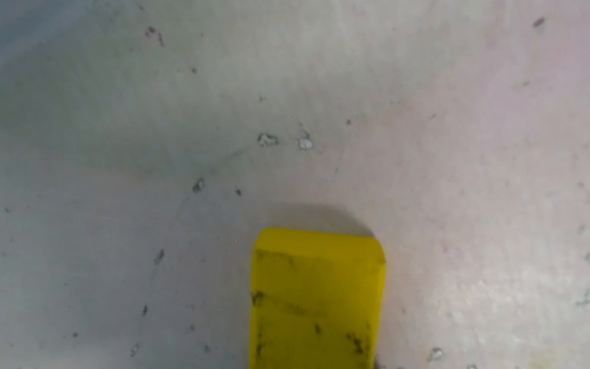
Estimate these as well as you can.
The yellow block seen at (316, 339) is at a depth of 8 cm.
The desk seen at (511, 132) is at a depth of 7 cm.
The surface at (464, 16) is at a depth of 7 cm.
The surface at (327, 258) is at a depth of 7 cm.
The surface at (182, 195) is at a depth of 8 cm.
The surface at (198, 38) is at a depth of 8 cm.
